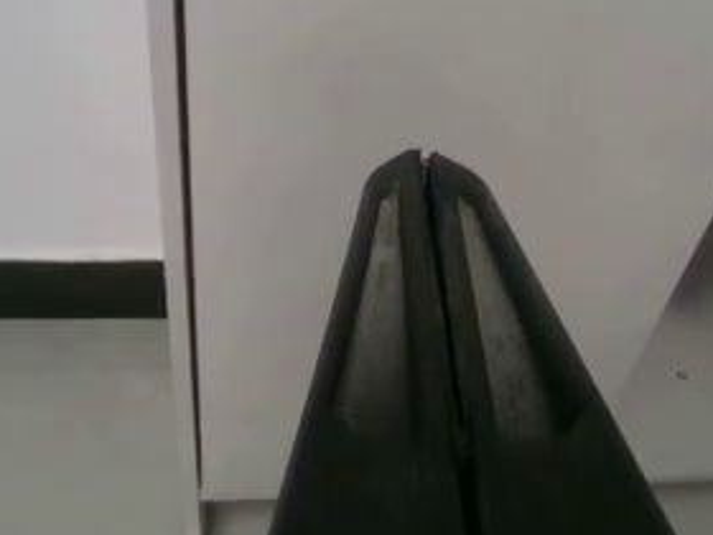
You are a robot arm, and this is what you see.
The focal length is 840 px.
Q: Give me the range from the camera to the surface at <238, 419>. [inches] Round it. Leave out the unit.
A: 16
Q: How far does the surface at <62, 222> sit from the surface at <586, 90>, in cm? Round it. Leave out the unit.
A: 49
